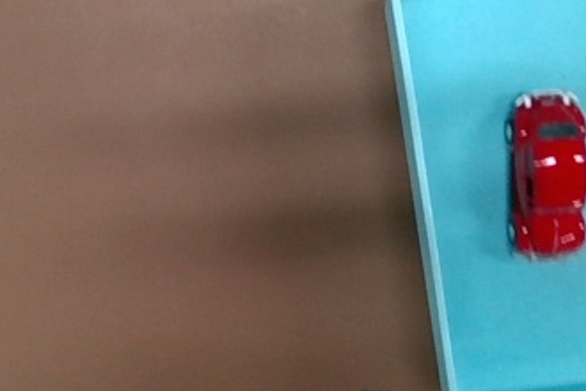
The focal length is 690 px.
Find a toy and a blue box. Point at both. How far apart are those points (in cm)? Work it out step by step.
Toy: pixel (547, 173), depth ≈ 43.4 cm
Blue box: pixel (419, 210), depth ≈ 42.4 cm
Gap in the image plane ≈ 8.8 cm
Depth gap = 43.4 - 42.4 = 1.0 cm
Total distance = sqrt(gap in the image plane^2 + depth gap^2) = sqrt(8.8^2 + 1.0^2) = 8.9 cm
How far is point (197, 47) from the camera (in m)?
0.483
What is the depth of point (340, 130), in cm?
48.2
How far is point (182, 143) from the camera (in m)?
0.497
